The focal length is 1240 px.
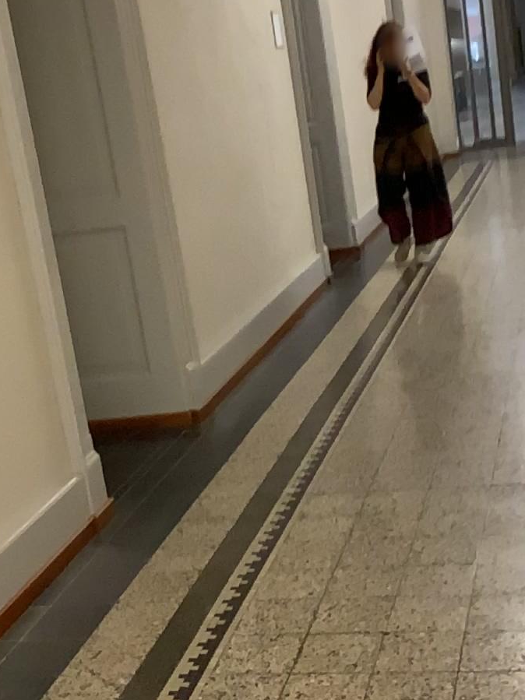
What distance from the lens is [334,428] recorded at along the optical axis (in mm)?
4799

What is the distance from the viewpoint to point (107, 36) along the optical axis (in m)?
4.88

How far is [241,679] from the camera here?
9.82ft

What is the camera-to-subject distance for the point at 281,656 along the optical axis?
3080 mm

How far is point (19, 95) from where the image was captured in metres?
3.92

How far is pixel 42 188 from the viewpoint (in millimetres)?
4893

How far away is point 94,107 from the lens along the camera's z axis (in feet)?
16.1

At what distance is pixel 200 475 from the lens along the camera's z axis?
452cm

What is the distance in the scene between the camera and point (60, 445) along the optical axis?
4.03 metres
